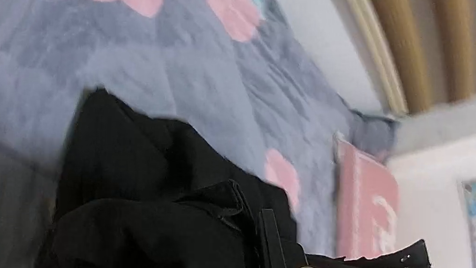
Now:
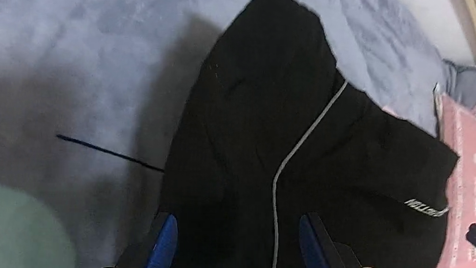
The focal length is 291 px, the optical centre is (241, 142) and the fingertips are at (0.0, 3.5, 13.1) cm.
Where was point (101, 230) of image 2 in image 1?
out of view
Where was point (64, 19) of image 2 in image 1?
out of view
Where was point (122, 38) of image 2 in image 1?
[32, 71]
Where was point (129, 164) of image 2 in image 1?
[24, 164]
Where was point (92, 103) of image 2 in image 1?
[5, 115]
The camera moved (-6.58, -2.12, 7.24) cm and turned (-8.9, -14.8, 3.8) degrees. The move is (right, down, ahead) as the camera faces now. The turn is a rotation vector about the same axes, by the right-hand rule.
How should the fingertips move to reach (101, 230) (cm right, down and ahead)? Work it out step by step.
Same point in image 1: out of view, so can't triangulate
Estimated depth ≈ 17.5 cm
Right of the camera ≈ -9.6 cm
Down from the camera ≈ 6.0 cm
From the fingertips = (right, down, depth) - fingertips = (-9.6, 6.0, 17.5) - (0.0, 3.5, 13.1) = (-9.6, 2.5, 4.4) cm
Would closing now pinch that exact spot? no
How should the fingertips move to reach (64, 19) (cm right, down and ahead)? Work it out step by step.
Same point in image 1: out of view, so can't triangulate
Estimated depth ≈ 17.6 cm
Right of the camera ≈ -13.4 cm
Down from the camera ≈ -9.4 cm
From the fingertips = (right, down, depth) - fingertips = (-13.4, -9.4, 17.6) - (0.0, 3.5, 13.1) = (-13.4, -12.9, 4.5) cm
Would closing now pinch that exact spot? no
